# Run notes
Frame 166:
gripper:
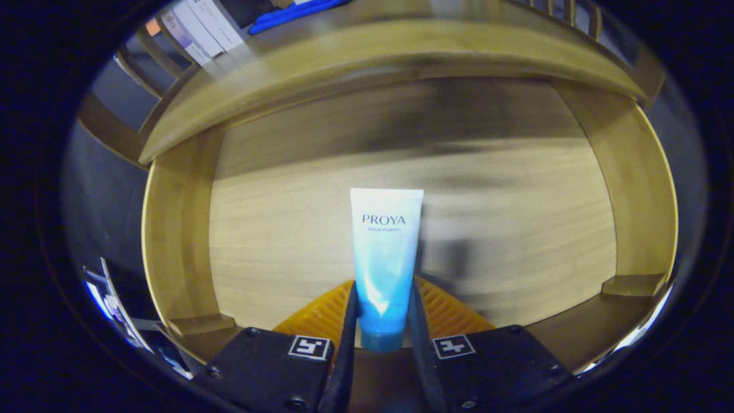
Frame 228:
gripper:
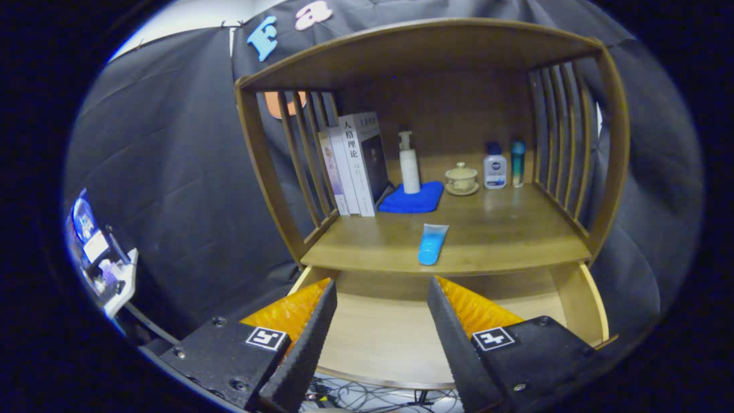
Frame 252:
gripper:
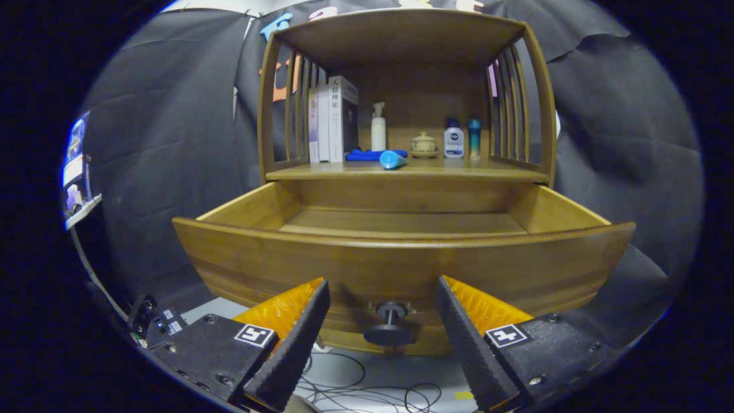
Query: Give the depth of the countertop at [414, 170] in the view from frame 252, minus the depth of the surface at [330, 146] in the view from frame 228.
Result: -9.4 centimeters.
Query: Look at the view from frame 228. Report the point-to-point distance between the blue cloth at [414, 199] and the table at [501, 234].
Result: 23.7 centimeters.
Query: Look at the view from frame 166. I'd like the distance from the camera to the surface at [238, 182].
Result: 24.0 centimeters.
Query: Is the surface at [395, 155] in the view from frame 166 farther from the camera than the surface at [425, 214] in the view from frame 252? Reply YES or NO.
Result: NO.
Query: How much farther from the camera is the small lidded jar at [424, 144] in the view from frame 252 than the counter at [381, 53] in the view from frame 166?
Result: 47.9 centimeters.
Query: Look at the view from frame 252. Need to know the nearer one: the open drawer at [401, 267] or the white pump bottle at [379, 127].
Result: The open drawer.
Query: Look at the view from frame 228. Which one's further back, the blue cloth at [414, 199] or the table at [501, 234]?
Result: The blue cloth.
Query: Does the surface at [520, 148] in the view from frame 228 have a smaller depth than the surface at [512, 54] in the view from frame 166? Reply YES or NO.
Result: NO.
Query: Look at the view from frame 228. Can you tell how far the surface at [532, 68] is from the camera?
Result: 26.9 centimeters.
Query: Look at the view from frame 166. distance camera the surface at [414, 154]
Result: 20.0 centimeters.
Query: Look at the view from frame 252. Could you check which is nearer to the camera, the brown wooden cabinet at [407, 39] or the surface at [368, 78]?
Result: The brown wooden cabinet at [407, 39].
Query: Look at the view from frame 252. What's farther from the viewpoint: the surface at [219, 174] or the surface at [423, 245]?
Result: The surface at [219, 174].
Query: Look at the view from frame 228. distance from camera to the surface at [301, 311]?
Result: 10.0 centimeters.
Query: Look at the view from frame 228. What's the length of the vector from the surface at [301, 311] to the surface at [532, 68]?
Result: 61.0 centimeters.
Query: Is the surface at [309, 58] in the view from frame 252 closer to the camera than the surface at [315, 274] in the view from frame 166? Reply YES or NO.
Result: NO.
